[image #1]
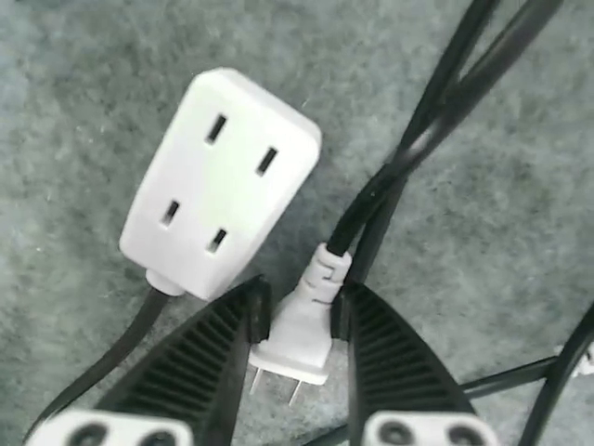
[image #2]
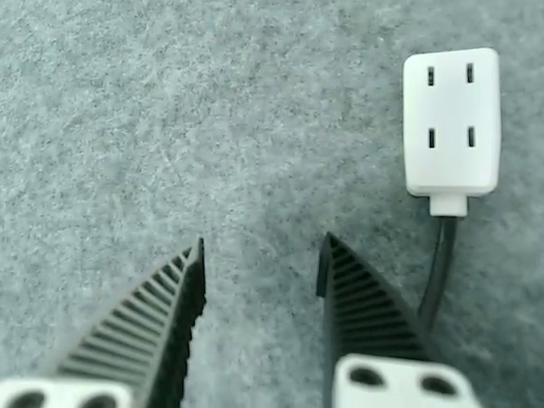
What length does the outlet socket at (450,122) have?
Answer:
I'd put the outlet socket at (450,122) at 5.5 centimetres.
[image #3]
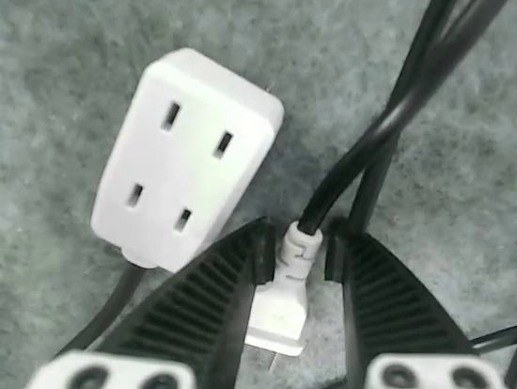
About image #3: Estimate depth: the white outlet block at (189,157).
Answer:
9.0 centimetres or so.
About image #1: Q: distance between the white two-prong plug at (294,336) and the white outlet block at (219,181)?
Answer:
Somewhere around 4.9 centimetres.
